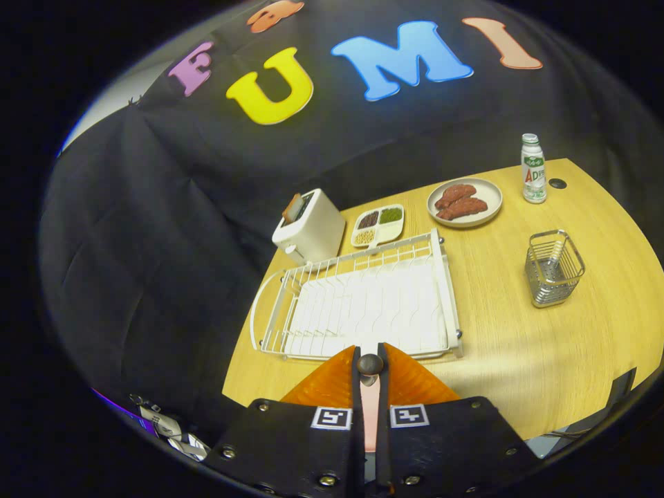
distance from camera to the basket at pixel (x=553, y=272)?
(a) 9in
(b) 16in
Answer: a
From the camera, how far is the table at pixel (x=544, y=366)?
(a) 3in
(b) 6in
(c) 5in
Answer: b
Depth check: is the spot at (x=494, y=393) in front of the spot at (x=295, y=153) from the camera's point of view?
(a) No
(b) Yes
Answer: b
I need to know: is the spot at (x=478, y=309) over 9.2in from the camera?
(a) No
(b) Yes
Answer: b
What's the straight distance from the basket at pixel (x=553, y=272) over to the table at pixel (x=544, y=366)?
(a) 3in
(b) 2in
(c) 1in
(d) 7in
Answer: d
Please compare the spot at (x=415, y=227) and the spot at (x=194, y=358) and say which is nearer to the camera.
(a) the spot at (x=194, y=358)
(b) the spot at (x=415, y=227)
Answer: b
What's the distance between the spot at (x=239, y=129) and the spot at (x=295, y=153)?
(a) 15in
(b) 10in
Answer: b
